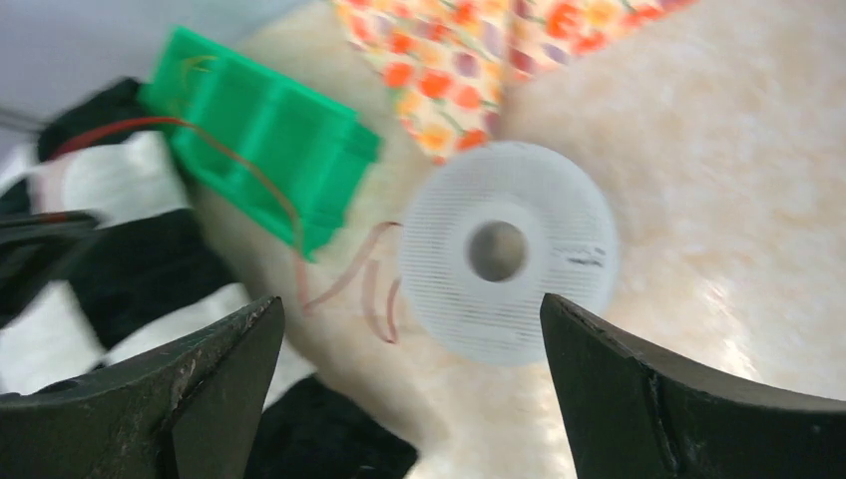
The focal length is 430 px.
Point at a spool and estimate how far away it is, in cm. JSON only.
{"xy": [438, 249], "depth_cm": 40.7}
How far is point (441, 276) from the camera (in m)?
0.40
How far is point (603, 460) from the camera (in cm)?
10.0
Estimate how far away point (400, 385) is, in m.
0.48
